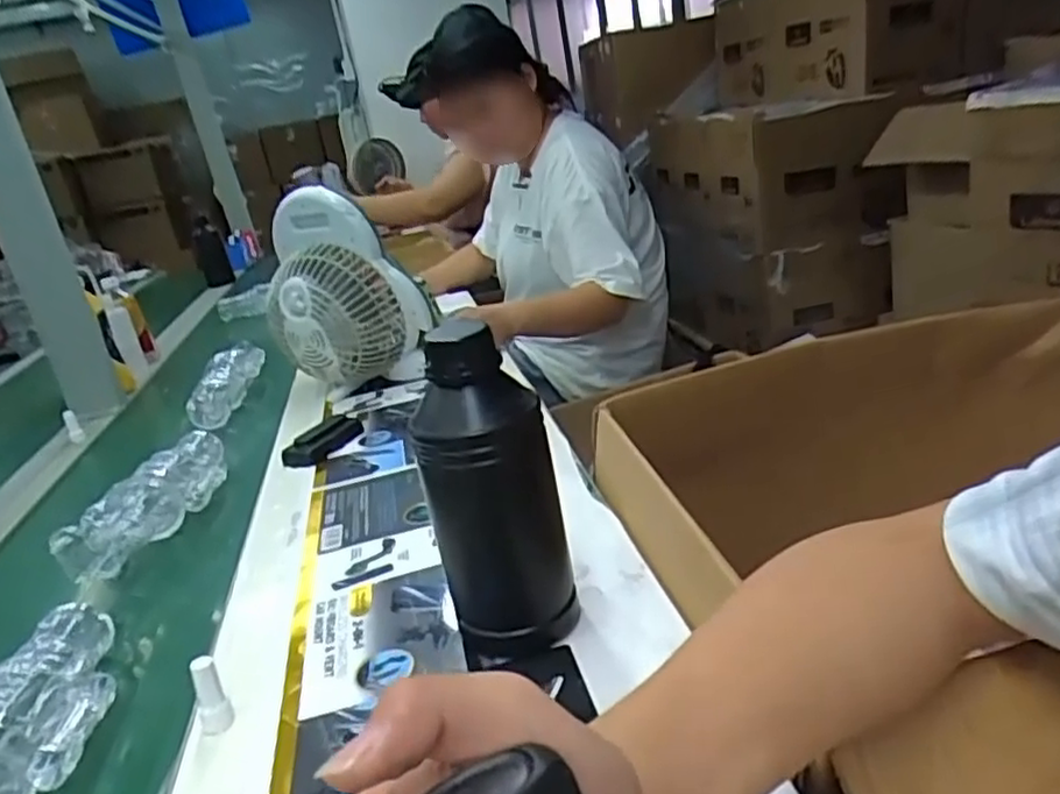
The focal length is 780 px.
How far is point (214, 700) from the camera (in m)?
0.485
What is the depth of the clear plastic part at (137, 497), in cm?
80.7
